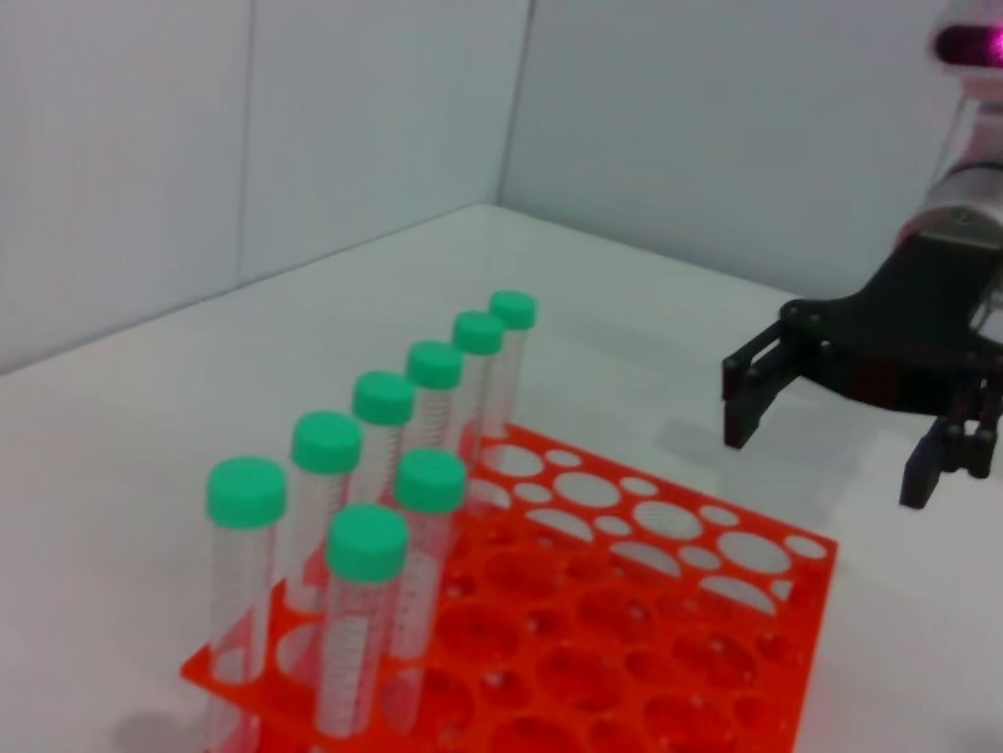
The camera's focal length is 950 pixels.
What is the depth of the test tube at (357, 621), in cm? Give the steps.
Real span ~ 1.7 cm
Edges: (326, 616), (387, 626)
Span in the image = sqrt((387 - 326)**2 + (626 - 616)**2) = 62 px
Depth = focal length * real span / span in the image = 950 * 1.7 / 62 = 26.0 cm
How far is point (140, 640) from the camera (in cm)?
36.2
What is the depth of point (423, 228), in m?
0.868
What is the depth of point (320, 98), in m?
0.686
